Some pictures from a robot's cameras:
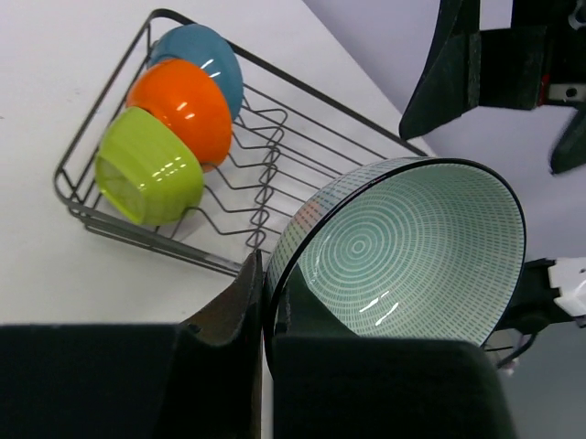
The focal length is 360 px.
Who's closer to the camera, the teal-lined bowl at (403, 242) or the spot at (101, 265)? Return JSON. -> {"value": "teal-lined bowl at (403, 242)"}
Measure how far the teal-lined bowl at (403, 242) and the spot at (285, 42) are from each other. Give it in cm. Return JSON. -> {"value_cm": 57.7}
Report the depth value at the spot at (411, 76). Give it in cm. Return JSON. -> {"value_cm": 72.7}
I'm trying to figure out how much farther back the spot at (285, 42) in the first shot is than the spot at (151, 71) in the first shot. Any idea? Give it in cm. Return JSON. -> {"value_cm": 31.0}
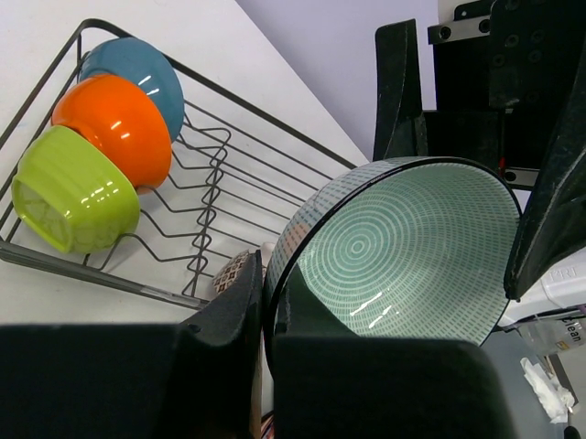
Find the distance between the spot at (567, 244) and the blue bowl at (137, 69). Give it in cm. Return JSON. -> {"value_cm": 35.0}
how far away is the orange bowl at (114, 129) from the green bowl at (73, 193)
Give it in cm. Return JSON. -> {"value_cm": 6.7}
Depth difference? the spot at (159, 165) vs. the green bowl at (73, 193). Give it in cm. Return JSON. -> {"value_cm": 6.9}
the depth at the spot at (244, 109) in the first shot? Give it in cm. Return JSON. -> {"value_cm": 52.2}
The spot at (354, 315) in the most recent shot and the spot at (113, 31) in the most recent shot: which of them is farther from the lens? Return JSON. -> {"value": "spot at (113, 31) in the most recent shot"}
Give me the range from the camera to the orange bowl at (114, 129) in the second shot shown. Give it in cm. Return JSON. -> {"value_cm": 29.5}
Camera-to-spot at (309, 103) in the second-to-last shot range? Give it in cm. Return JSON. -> {"value_cm": 60.3}
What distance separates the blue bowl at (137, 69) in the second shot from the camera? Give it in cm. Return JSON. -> {"value_cm": 33.0}
